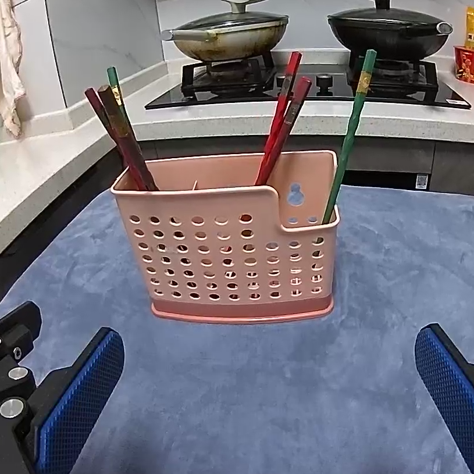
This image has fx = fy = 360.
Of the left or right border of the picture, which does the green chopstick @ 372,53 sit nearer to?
right

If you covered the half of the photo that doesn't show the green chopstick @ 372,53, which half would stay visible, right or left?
right

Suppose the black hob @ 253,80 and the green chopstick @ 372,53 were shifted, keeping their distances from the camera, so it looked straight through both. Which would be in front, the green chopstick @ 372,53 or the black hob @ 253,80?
the green chopstick

